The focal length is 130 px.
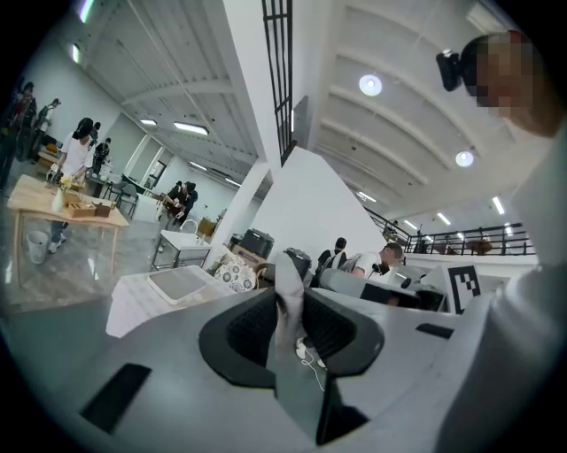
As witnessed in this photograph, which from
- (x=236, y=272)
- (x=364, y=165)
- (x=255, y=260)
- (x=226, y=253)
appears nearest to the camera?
(x=236, y=272)

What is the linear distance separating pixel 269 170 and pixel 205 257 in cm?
210.5

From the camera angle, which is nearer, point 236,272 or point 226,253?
point 236,272

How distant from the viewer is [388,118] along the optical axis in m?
3.059

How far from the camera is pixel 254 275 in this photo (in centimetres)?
124.5

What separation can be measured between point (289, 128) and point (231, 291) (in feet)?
11.450

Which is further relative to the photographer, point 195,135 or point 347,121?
point 347,121

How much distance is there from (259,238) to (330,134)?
5523 millimetres

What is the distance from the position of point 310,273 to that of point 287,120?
338.5cm

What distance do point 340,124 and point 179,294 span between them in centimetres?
653.8

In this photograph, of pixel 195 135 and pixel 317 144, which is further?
pixel 317 144

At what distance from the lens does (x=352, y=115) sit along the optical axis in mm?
3811

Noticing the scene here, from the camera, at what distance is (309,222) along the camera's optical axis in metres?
3.106

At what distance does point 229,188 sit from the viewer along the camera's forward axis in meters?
5.353

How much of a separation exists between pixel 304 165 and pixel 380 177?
485.3cm

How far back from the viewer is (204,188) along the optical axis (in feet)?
17.474

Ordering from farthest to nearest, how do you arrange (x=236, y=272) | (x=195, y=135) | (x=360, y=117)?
1. (x=360, y=117)
2. (x=195, y=135)
3. (x=236, y=272)

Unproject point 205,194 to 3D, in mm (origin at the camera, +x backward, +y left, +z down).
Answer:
(-5297, 3507, -1333)

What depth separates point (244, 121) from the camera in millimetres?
1856

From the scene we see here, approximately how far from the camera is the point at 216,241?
2.227m

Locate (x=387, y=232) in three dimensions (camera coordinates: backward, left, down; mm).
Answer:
(-4773, -4219, 326)

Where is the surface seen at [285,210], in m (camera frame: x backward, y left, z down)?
(-3.158, 0.003, -0.342)

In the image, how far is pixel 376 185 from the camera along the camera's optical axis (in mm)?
6179
